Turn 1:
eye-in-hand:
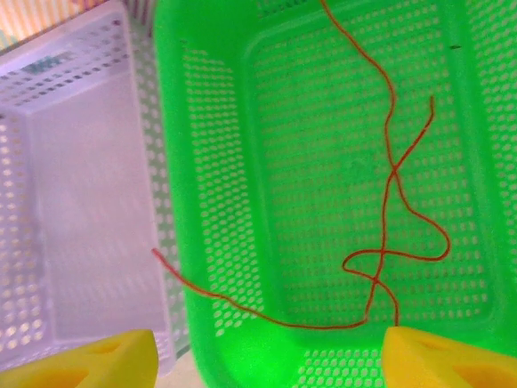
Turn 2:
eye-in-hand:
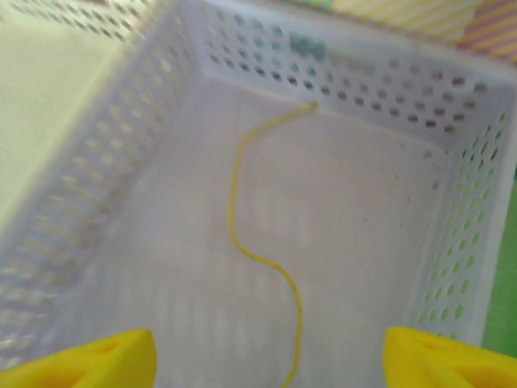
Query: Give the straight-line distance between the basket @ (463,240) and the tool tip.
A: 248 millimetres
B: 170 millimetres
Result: B
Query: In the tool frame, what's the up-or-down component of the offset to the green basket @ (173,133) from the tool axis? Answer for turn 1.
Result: 9 millimetres up
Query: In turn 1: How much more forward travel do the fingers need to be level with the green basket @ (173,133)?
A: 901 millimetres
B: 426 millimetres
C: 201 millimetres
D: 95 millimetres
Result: C
